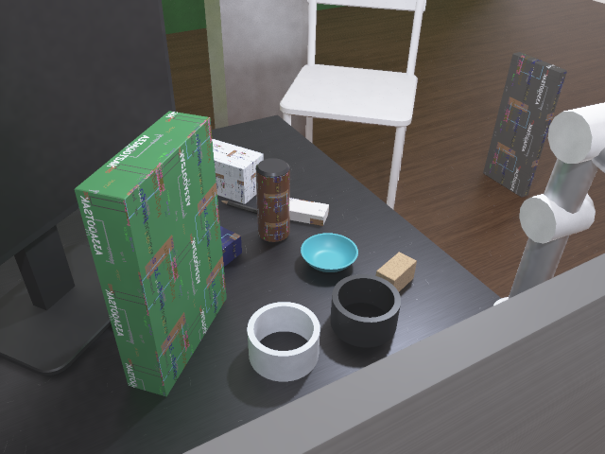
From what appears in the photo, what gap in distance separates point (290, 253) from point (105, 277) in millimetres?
368

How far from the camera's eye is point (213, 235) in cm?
69.7

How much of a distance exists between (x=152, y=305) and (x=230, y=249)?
0.277 m

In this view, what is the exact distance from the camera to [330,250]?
2.881 feet

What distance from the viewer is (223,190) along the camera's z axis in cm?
99.6

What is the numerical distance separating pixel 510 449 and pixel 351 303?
481 mm

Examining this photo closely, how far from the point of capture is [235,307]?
777 mm

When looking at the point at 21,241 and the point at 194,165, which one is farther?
the point at 21,241

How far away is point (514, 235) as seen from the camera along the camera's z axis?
6.582ft

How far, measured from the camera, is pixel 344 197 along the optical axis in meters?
1.013

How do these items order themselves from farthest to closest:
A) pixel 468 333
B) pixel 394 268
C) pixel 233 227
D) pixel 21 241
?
1. pixel 233 227
2. pixel 394 268
3. pixel 21 241
4. pixel 468 333

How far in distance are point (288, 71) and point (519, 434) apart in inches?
79.36

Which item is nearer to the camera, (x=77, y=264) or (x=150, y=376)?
(x=150, y=376)

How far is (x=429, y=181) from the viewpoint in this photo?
7.567ft

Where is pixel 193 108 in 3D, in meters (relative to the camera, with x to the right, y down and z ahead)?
(-0.573, -0.623, 2.851)

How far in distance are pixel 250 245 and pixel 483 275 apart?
3.838ft

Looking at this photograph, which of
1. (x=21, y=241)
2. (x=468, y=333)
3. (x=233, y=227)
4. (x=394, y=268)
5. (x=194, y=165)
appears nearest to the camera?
(x=468, y=333)

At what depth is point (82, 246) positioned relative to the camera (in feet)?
2.844

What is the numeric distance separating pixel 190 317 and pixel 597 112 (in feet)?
1.669

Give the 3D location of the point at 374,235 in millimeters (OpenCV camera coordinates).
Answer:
(123, 14, 921)

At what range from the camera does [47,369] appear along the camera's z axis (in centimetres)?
67.2

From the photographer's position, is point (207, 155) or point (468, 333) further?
point (207, 155)

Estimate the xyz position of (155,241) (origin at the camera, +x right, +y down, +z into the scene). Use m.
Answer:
(-0.150, 0.015, 0.553)
